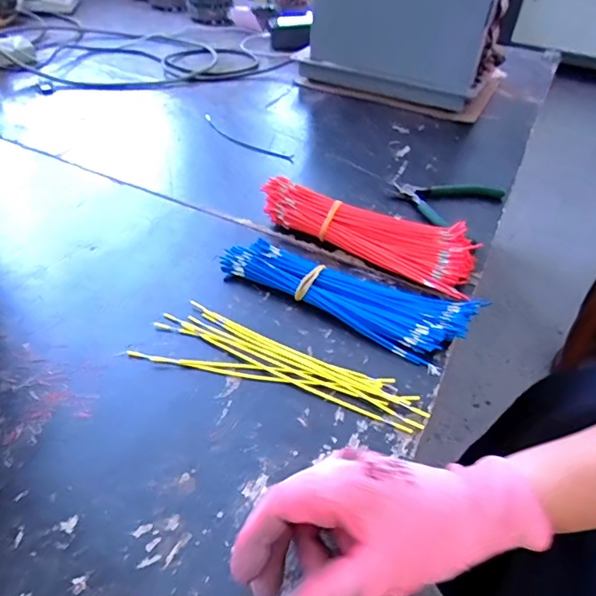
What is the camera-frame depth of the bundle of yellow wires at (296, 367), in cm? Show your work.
Edge pixels: (153, 324), (420, 398)
Physical size across the line of sight ≈ 25.1 cm
Size in pixels = √((420 - 153)² + (398 - 324)²) = 277 px
Focal length ≈ 480 px
Depth = focal length × physical size / size in pixels = 480 × 25.1 / 277 = 43.5 cm
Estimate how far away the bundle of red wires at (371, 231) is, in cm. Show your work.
Edge pixels: (266, 182), (474, 270)
Physical size across the line of sight ≈ 26.0 cm
Size in pixels = √((474 - 266)² + (270 - 182)²) = 226 px
Depth = focal length × physical size / size in pixels = 480 × 26.0 / 226 = 55.2 cm
